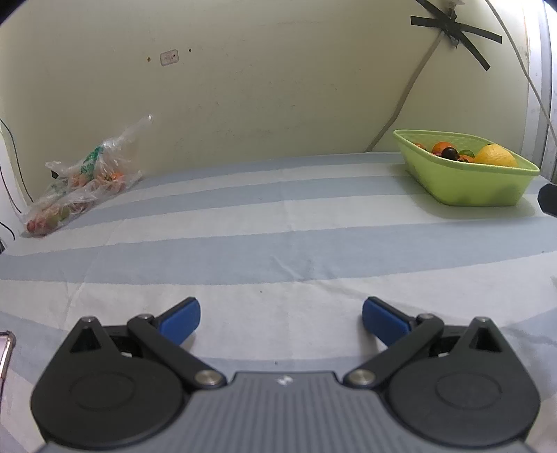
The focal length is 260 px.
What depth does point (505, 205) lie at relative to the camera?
0.232 meters

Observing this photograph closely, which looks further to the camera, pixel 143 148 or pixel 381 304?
pixel 143 148

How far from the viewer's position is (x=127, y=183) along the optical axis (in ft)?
1.401

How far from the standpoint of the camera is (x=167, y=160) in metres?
0.454

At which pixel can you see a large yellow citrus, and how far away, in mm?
(496, 156), 215 mm

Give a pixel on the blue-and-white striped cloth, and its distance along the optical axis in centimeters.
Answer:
(279, 244), 22.8 centimeters

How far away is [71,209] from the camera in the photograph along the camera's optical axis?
351 mm

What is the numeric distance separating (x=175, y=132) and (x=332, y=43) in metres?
0.322

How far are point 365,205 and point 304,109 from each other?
24.1cm

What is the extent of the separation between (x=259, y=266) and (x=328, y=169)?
8.76 inches

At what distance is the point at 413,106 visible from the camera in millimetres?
394

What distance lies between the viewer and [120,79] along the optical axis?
0.350 metres

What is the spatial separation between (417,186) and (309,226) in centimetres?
16.0

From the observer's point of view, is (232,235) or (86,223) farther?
(86,223)

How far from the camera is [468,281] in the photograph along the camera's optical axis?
0.523 feet

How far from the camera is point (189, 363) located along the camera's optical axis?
0.065 meters

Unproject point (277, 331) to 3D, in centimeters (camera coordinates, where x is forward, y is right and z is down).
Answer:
(15.4, -0.5, 5.8)

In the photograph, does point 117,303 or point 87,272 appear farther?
point 87,272

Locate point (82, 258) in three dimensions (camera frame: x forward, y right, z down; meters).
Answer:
(0.245, -0.249, 0.026)

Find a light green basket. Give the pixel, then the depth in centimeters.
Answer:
[480, 186], 21.8 centimeters
